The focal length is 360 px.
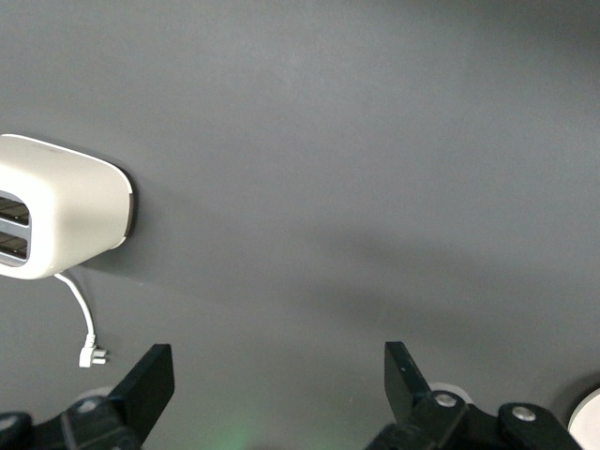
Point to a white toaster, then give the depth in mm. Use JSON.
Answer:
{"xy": [58, 208], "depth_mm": 407}

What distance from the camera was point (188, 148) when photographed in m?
0.520

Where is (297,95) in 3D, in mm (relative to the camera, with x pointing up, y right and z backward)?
(179, -7, -484)

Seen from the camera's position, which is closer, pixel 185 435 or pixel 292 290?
pixel 292 290

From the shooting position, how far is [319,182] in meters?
0.510

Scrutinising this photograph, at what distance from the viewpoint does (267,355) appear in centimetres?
59.1

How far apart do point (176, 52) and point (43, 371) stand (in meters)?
0.607

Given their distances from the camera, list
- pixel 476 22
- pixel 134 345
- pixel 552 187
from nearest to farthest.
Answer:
pixel 476 22 < pixel 552 187 < pixel 134 345

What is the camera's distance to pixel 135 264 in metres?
0.578

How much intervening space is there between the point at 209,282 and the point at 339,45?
0.388 metres

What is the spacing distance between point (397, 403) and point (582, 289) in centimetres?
51.8

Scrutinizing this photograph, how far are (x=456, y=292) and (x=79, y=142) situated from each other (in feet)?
1.962

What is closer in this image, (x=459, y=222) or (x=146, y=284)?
(x=459, y=222)

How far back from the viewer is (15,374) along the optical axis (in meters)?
0.665

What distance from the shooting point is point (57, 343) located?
637 mm

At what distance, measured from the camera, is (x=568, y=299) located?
509 mm

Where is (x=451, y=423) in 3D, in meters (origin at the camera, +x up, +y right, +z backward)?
(-0.052, 0.040, -0.096)

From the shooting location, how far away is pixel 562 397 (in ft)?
1.795
